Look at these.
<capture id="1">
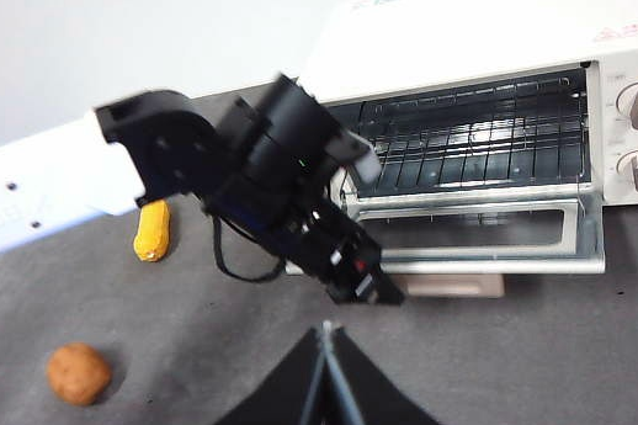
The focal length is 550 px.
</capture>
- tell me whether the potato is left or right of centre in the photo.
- left
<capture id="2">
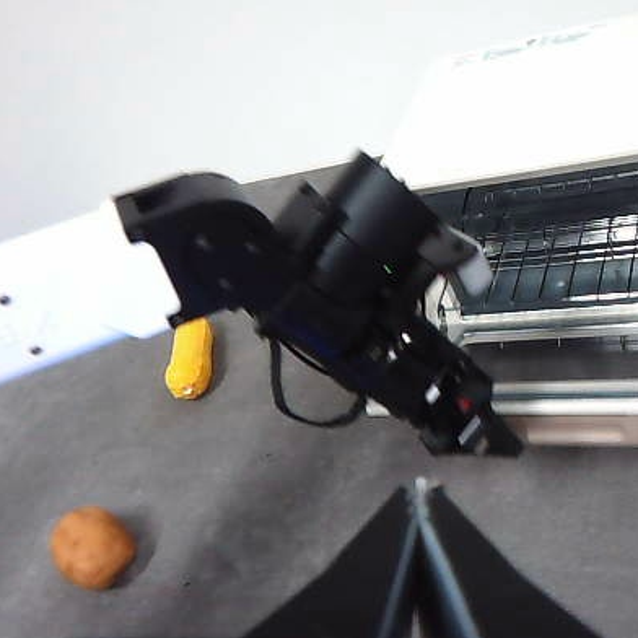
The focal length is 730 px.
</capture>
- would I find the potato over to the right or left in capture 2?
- left
